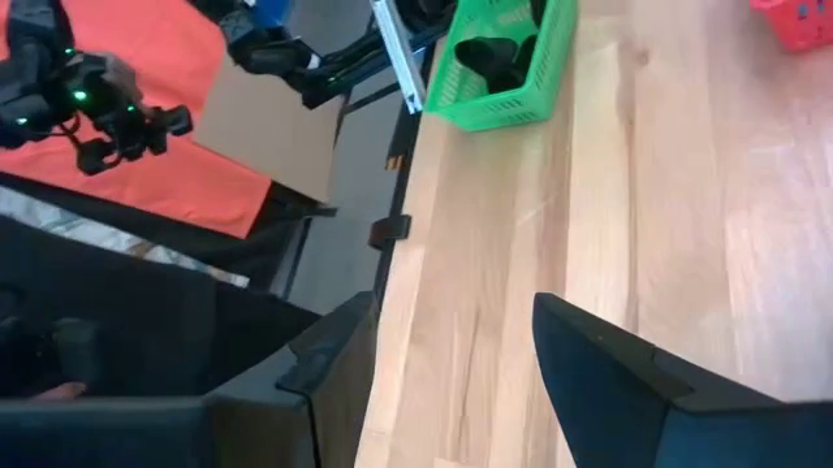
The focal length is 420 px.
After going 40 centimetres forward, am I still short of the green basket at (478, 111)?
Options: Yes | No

No

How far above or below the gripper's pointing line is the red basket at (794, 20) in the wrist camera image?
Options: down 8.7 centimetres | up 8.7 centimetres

up 8.7 centimetres

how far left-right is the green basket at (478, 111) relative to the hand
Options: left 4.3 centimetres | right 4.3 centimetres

right 4.3 centimetres

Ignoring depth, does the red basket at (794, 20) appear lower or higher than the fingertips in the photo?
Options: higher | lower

higher

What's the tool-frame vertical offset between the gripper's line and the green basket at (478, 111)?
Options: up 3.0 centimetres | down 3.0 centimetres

up 3.0 centimetres

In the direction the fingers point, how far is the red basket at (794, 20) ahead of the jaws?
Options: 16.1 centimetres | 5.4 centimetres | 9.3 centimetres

16.1 centimetres

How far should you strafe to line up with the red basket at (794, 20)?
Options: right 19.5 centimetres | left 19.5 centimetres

right 19.5 centimetres

